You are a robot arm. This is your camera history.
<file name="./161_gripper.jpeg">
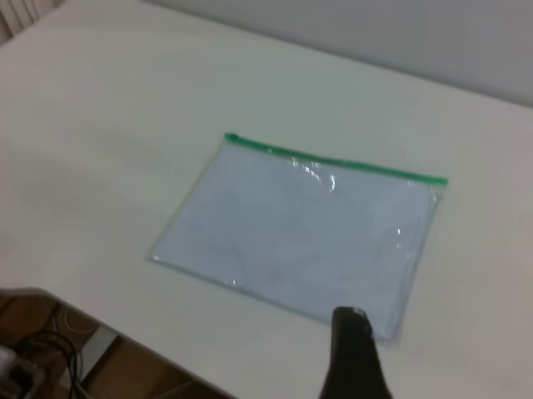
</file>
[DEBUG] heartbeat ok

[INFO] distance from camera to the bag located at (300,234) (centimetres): 63.8
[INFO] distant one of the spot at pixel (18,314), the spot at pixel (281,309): spot at pixel (18,314)
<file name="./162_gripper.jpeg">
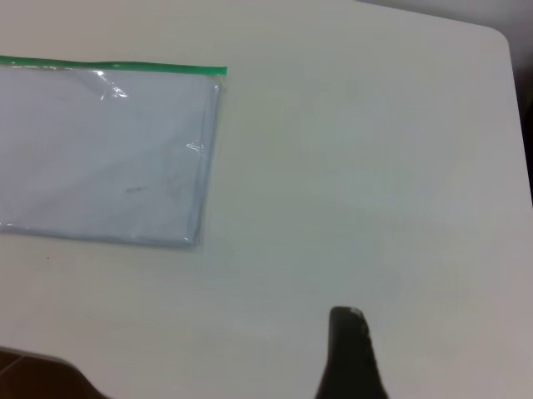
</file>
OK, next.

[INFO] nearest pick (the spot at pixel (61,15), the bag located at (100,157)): bag located at (100,157)
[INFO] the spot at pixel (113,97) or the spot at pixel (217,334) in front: spot at pixel (217,334)
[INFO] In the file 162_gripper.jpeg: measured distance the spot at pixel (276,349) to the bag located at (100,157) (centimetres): 27.5
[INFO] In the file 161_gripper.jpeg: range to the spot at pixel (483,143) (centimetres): 70.6
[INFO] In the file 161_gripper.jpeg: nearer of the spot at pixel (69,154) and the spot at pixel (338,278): spot at pixel (338,278)
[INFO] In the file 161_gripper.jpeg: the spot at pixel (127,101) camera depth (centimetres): 82.4
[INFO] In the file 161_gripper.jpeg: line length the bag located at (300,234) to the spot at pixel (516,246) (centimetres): 25.4
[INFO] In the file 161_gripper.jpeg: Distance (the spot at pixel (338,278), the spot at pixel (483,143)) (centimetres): 29.8
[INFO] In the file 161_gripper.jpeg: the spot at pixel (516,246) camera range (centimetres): 60.5
